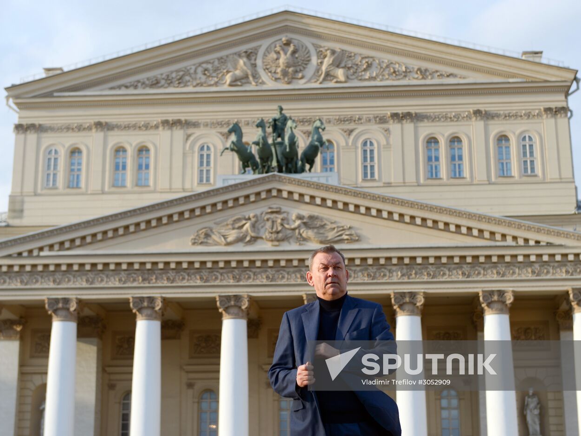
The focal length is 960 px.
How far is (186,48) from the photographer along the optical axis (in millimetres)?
39505

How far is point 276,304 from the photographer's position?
32.8 metres

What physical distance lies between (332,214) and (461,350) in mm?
8540

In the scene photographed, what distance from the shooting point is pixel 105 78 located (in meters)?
39.8

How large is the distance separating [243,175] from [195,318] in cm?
561

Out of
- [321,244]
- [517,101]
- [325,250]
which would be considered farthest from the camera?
[517,101]

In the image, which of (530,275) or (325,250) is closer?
(325,250)

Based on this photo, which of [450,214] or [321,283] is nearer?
[321,283]

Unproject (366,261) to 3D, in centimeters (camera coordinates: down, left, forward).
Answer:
(134, -236, 2972)

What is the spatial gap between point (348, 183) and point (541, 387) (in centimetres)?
1101

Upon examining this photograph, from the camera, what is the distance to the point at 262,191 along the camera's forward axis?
30.2 meters

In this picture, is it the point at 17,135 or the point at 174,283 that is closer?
the point at 174,283

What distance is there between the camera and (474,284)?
29.4 m

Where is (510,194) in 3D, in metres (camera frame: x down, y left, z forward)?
(-0.93, -8.61, 37.56)

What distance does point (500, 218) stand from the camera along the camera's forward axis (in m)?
29.4

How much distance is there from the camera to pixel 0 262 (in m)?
30.2

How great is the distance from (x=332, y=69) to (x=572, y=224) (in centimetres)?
1138

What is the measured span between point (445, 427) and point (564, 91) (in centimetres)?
1482

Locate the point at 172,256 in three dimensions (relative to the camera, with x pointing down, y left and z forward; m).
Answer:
(1.19, 3.70, 29.91)

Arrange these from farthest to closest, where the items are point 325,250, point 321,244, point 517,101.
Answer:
point 517,101 → point 321,244 → point 325,250

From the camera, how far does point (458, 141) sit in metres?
38.9

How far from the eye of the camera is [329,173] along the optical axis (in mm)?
32478

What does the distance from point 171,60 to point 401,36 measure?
9525mm
